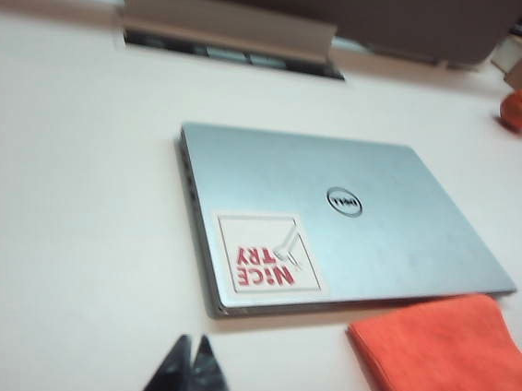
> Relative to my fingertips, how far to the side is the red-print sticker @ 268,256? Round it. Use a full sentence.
The side-to-side move that centers the gripper on the red-print sticker @ 268,256 is 4 centimetres right.
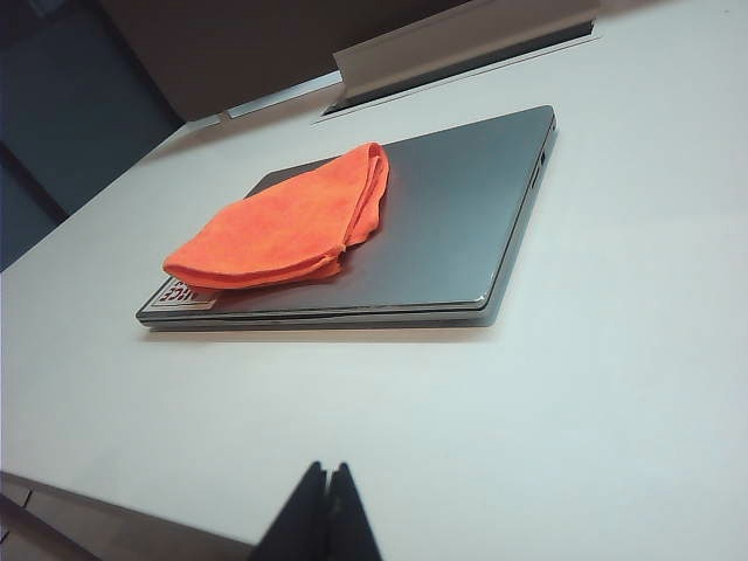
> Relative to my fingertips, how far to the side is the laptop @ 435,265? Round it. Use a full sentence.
The side-to-side move that centers the gripper on the laptop @ 435,265 is 4 centimetres right.
